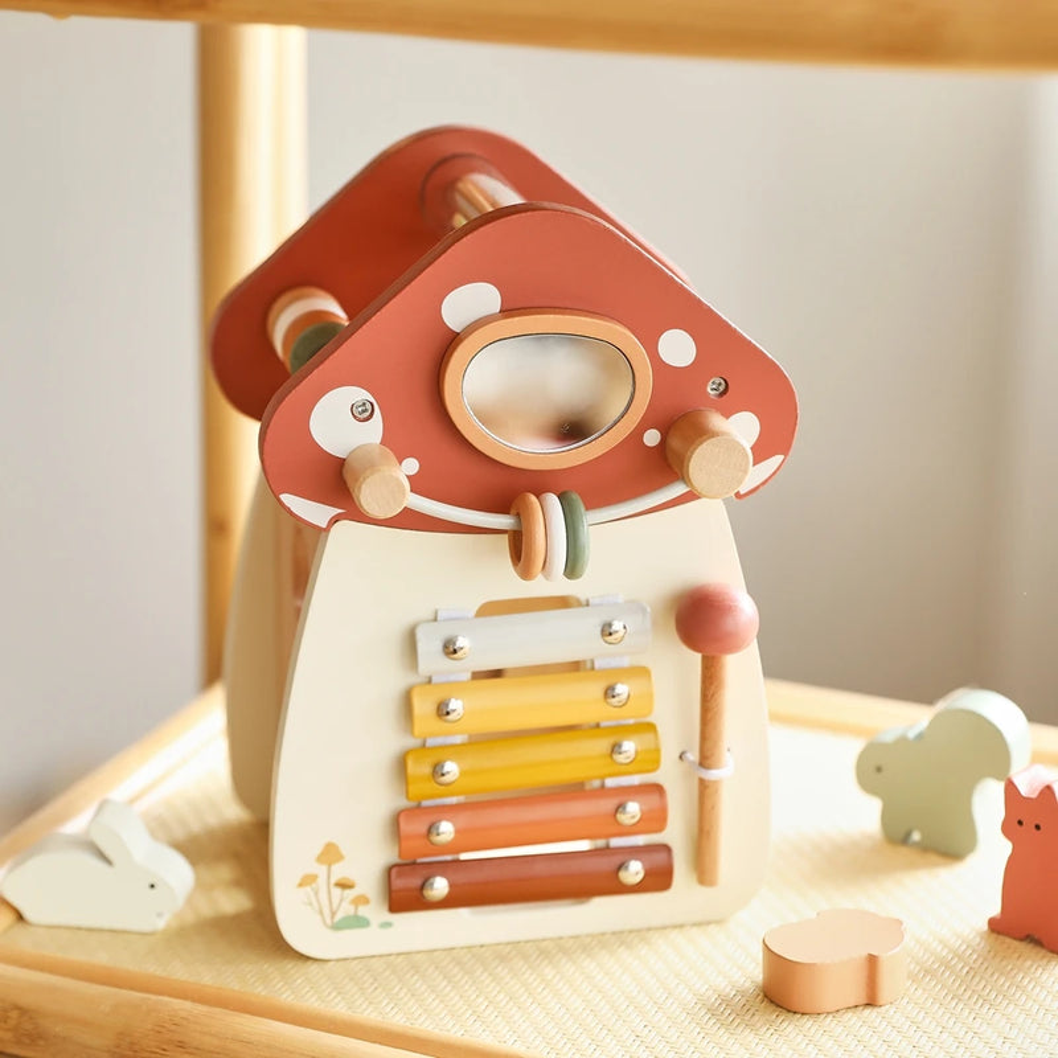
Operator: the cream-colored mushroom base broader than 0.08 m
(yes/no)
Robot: Yes.
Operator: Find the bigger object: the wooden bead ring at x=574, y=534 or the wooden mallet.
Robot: The wooden mallet.
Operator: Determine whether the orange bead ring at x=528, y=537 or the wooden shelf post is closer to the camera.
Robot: The orange bead ring.
